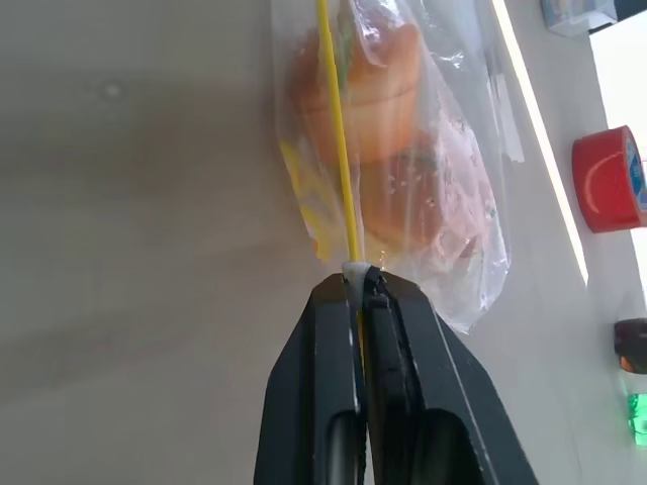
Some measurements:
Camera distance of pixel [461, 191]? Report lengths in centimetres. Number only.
15.3
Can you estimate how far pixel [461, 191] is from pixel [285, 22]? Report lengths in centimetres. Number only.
9.8
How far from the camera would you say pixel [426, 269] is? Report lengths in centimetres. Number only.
14.4
